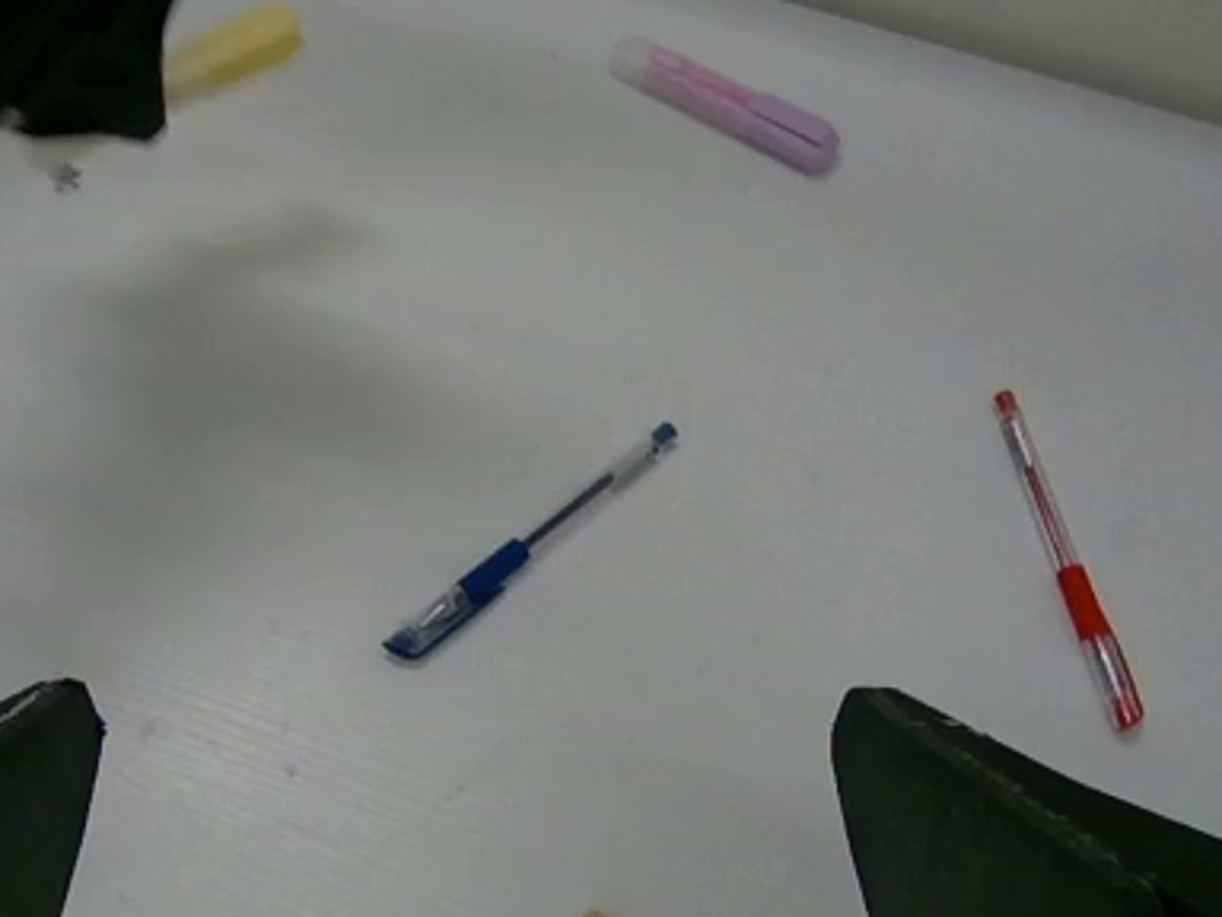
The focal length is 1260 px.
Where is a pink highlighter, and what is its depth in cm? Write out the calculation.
Location: (669, 78)
Edge pixels: (617, 48), (834, 157)
Apparent span = sqrt((834 - 617)^2 + (157 - 48)^2) = 243 px
Physical span: about 11.9 cm
Depth = focal length * physical span / apparent span = 1260 * 11.9 / 243 = 61.7 cm
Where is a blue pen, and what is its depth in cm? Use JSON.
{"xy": [472, 597], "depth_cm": 45.6}
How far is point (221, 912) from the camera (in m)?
0.401
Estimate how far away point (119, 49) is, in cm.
40.4
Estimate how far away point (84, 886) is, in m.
0.403
